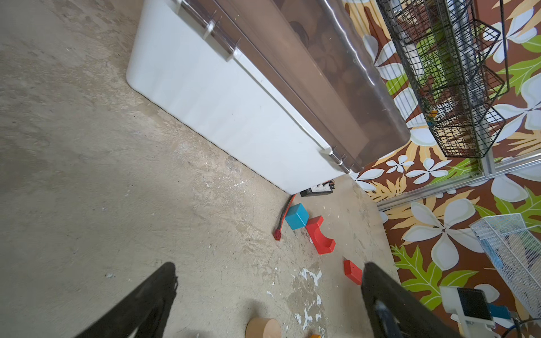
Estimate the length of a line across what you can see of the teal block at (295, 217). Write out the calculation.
Real span ≈ 4.0 cm
Edge pixels: (288, 223), (306, 211)
Span in the image = √((306 − 288)² + (223 − 211)²) = 22 px
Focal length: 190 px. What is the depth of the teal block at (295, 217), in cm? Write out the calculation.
Distance = focal length × real span ÷ span in the image = 190 × 4.0 ÷ 22 = 34.5 cm
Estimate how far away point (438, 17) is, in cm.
37.1
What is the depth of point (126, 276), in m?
0.162
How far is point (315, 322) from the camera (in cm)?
29.9
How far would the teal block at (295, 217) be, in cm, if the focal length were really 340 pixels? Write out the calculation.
Distance = focal length × real span ÷ span in the image = 340 × 4.0 ÷ 22 = 61.8 cm
